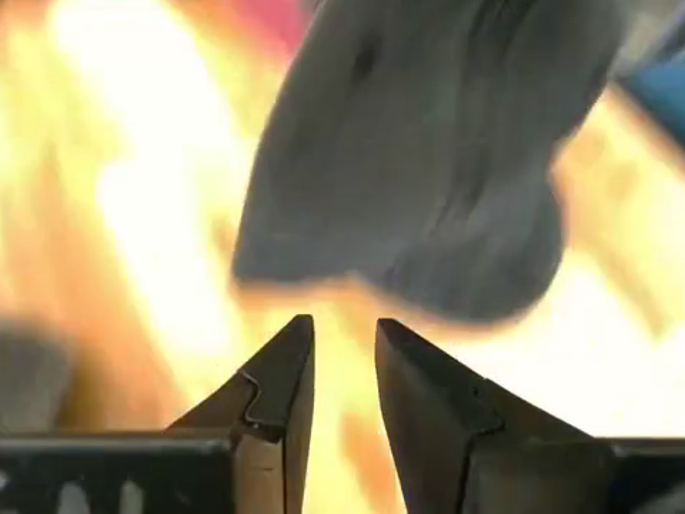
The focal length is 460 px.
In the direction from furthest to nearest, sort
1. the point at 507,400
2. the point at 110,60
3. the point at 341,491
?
the point at 110,60, the point at 341,491, the point at 507,400

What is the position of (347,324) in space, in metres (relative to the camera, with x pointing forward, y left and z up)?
(0.229, -0.002, -0.033)

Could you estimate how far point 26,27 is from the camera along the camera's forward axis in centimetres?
29.1

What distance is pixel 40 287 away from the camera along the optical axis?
221 millimetres

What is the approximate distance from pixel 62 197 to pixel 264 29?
0.170 m

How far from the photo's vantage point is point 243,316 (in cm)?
22.5

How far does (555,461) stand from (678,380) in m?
0.242

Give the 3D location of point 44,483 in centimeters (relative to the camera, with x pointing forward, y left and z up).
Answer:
(3.3, 2.3, -1.7)

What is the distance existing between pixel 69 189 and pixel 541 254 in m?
0.259

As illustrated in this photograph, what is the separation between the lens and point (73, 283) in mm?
224

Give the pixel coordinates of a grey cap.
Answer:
(424, 159)

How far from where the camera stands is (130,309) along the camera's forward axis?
0.725 ft

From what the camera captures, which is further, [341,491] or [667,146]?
[667,146]

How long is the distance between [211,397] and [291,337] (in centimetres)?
2.7

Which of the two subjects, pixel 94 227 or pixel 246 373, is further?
pixel 94 227

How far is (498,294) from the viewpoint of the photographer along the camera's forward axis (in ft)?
0.782

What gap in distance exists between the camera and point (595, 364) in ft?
0.761

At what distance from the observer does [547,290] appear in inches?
9.69
